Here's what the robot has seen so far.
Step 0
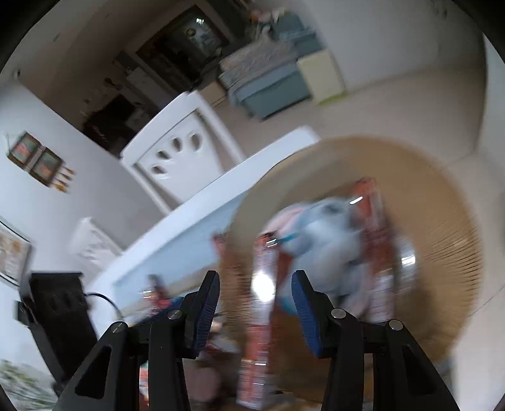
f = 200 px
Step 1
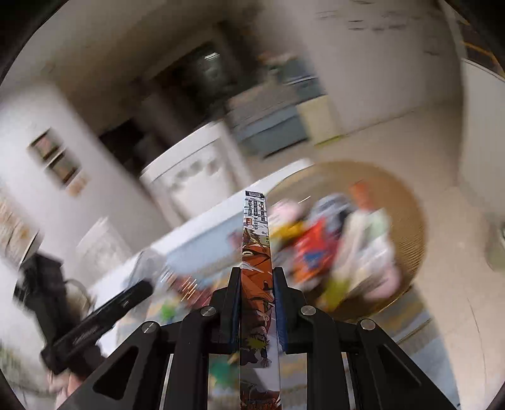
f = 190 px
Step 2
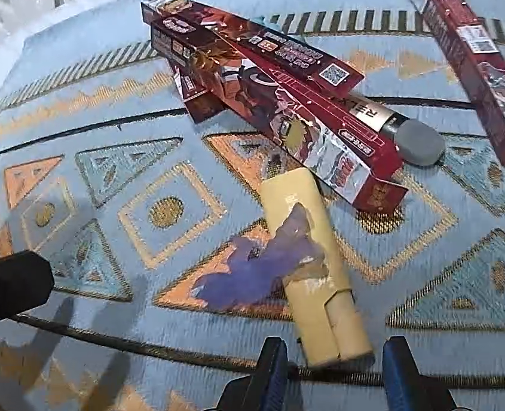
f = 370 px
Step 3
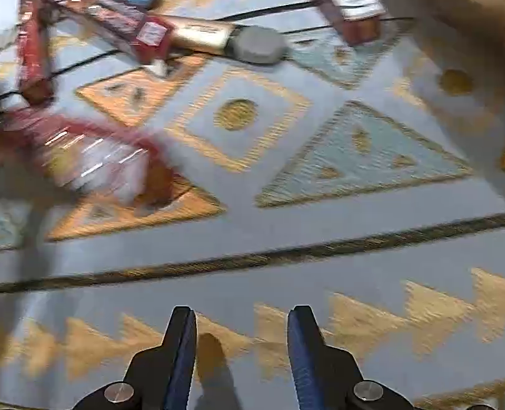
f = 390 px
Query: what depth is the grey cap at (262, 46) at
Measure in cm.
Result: About 18.6cm.
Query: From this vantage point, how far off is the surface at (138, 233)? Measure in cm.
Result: About 16.8cm.
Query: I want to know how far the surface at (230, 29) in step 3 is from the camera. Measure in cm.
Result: About 19.3cm.
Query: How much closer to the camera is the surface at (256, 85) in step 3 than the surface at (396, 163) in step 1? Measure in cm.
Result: 103.0cm.
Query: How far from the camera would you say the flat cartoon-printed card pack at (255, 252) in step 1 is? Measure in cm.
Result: About 11.9cm.
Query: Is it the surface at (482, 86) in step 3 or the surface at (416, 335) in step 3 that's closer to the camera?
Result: The surface at (416, 335) in step 3.
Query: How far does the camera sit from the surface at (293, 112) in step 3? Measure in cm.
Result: About 17.3cm.
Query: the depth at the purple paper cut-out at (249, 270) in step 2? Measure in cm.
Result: About 15.5cm.
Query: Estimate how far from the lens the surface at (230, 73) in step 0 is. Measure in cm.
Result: About 155.9cm.
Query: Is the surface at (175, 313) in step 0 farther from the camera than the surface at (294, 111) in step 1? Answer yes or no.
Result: No.
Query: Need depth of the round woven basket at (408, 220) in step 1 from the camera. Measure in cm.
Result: About 20.2cm.
